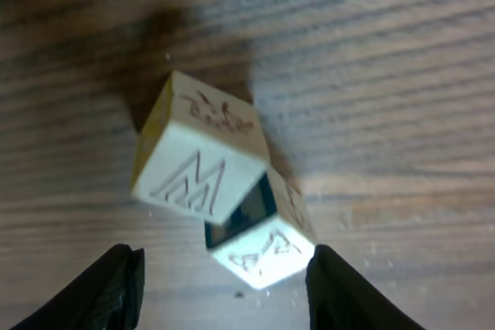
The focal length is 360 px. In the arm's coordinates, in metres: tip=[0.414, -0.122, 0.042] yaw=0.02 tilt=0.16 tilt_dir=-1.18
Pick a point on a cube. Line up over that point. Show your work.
Cube: at (202, 158)
Where the gripper would land: (207, 218)
Error right in the image ≈ -0.002 m
Error up in the image ≈ 0.023 m
Image right, in the arm's axes = (cos(yaw), sin(yaw)) = (cos(0.02), sin(0.02)) = (1.000, 0.020)
Image up, in the arm's axes = (-sin(yaw), cos(yaw)) = (-0.020, 1.000)
Move = error right · image right + error up · image up = -0.002 · (1.000, 0.020) + 0.023 · (-0.020, 1.000) = (-0.002, 0.023) m
Target = tip + move = (0.414, -0.122) + (-0.002, 0.023) = (0.412, -0.099) m
Length of the move = √((-0.002)² + 0.023²) = 0.023 m
Already lined up (within 0.02 m)? 0.023 ≥ 0.02, so no
